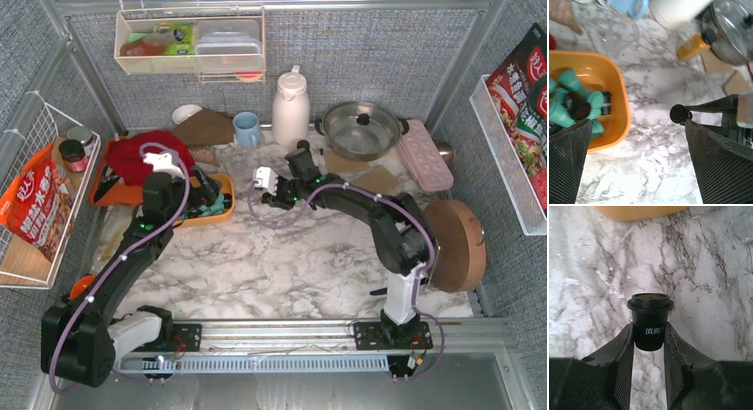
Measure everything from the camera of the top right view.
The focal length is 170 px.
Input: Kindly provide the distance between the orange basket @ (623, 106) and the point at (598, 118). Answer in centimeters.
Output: roughly 6.1cm
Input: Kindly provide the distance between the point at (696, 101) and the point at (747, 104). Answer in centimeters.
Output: roughly 30.0cm
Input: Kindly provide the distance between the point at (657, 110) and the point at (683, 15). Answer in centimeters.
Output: roughly 26.9cm
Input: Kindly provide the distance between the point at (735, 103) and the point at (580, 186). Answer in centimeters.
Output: roughly 28.0cm
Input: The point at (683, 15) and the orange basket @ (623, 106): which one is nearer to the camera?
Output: the orange basket @ (623, 106)
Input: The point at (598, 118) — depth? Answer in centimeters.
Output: roughly 31.6cm
